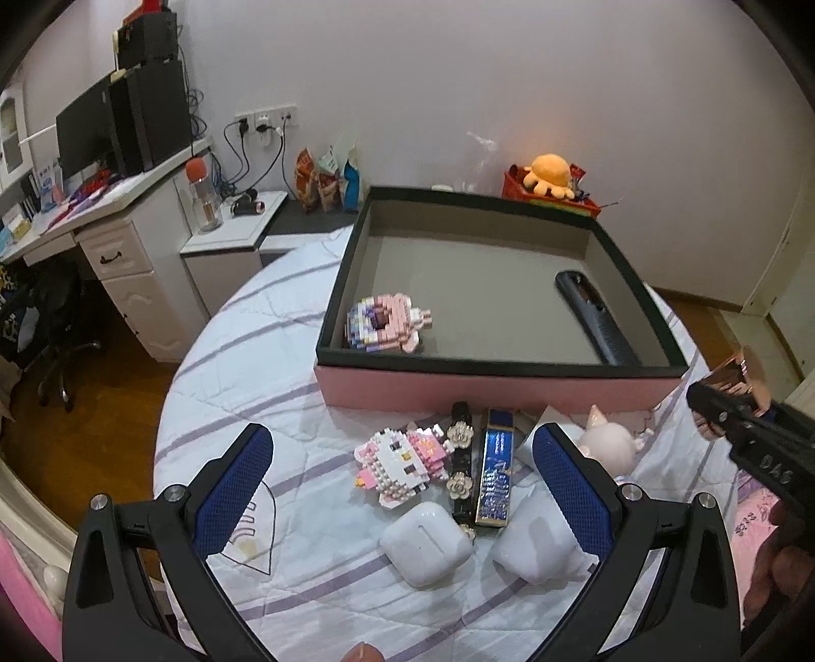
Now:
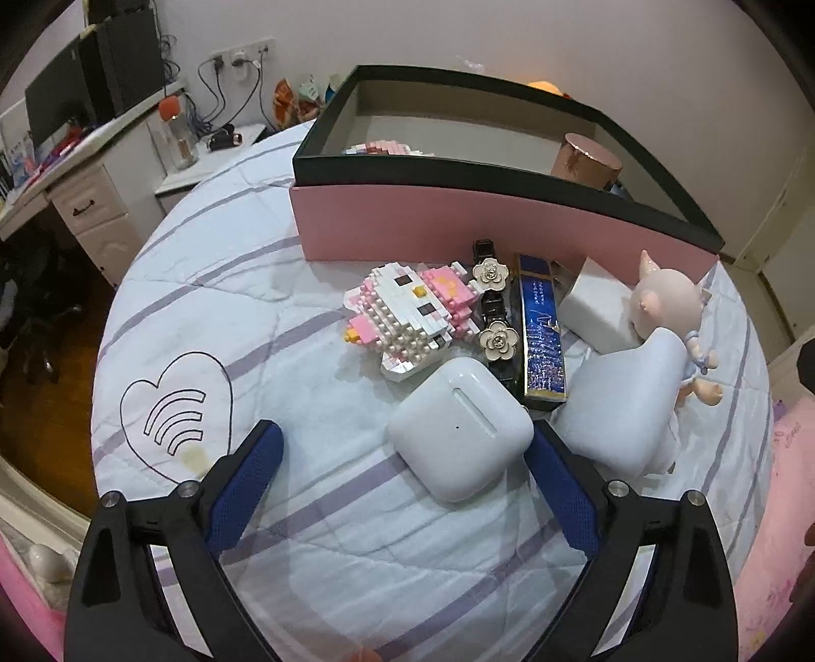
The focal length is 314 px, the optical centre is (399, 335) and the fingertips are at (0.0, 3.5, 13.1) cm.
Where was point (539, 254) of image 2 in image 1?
[507, 406]
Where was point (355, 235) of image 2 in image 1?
[363, 396]
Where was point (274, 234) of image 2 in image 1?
[301, 378]
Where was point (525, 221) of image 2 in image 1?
[495, 389]
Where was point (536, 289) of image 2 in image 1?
[498, 440]
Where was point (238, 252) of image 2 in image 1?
[272, 392]
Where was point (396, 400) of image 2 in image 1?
[388, 520]
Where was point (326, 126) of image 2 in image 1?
[341, 288]
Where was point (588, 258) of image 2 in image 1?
[548, 406]
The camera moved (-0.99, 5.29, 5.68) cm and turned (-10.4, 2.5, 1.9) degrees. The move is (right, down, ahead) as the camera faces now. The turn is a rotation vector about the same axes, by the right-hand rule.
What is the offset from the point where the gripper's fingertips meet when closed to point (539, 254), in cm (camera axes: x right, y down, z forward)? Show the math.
Same point in image 1: (507, 406)
Lens distortion: too large to triangulate
Depth by eye ~ 15.4 cm
Right of the camera ~ 7.6 cm
Down from the camera ~ -4.4 cm
Offset = (right, down, depth) - fingertips = (7.6, -4.4, 15.4) - (0.0, 3.5, 13.1) = (7.6, -7.9, 2.3) cm
Between the fingers? no
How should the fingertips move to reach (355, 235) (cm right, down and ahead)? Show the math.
Same point in image 1: (363, 396)
Lens distortion: small
Corrected for the turn = (363, 396) rotated by (10.4, -2.5, -1.9) degrees = (351, 340)
Parallax in y = 340 - 235 = 105 px
Pixels from centre = 340 - 335 = 5 px
Depth = (focal length * move down - pixels from centre * move ahead) / parallax = (314 * 5.29 - 5 * 5.68) / 105 = (1661.06 - 28.4) / 105 = 1632.66 / 105 = 15.5 cm
Right of the camera ~ -2.3 cm
Down from the camera ~ -5.1 cm
Offset = (right, down, depth) - fingertips = (-2.3, -5.1, 15.5) - (0.0, 3.5, 13.1) = (-2.3, -8.6, 2.4) cm
Between the fingers? no
